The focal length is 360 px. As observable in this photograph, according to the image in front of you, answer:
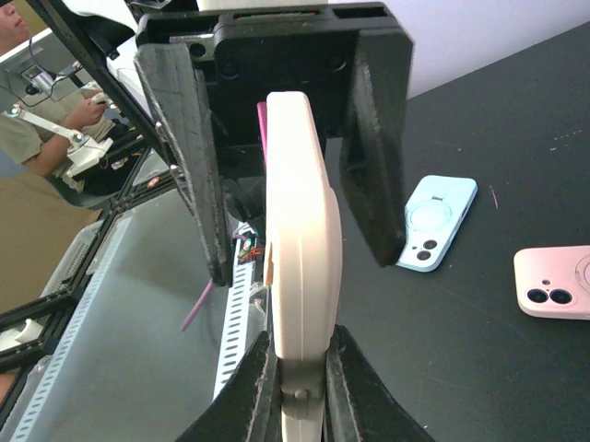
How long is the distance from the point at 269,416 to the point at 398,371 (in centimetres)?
33.5

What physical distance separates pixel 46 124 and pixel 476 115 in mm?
1391

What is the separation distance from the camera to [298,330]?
0.07m

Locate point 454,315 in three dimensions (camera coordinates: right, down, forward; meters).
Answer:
(0.168, 0.096, 0.369)

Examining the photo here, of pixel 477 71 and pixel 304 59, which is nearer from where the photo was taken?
pixel 304 59

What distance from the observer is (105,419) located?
0.49 m

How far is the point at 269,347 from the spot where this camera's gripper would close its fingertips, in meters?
0.02

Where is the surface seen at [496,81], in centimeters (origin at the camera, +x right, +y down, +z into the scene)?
(35.0, -24.0, 60.9)

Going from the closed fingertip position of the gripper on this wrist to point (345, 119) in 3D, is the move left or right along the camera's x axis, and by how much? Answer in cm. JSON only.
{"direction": "right", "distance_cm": 2.0}

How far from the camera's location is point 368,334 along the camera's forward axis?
1.310 feet

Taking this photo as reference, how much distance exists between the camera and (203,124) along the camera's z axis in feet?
0.36

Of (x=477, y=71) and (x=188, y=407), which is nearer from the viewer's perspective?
(x=188, y=407)

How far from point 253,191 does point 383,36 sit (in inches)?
14.29

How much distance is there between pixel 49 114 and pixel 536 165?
5.095 ft

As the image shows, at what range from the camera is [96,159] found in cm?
134.7

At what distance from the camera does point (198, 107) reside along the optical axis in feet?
0.37

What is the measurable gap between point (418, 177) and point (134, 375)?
50.8 cm

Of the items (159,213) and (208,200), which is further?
(159,213)

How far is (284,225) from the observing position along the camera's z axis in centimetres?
6.4

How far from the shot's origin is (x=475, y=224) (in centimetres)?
43.4

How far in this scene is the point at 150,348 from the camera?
542 millimetres

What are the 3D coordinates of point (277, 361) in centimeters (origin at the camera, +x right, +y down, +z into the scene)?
(-0.3, 3.0, 7.7)

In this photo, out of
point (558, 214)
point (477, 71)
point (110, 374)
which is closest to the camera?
point (558, 214)

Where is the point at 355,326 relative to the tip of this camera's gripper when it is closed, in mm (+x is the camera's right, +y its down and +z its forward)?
(71, 87, 318)

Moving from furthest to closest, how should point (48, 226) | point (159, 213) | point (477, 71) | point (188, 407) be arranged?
point (48, 226)
point (159, 213)
point (477, 71)
point (188, 407)

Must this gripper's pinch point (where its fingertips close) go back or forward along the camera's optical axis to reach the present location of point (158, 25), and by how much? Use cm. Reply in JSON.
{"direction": "forward", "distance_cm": 4.0}

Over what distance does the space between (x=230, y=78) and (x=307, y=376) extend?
0.360ft
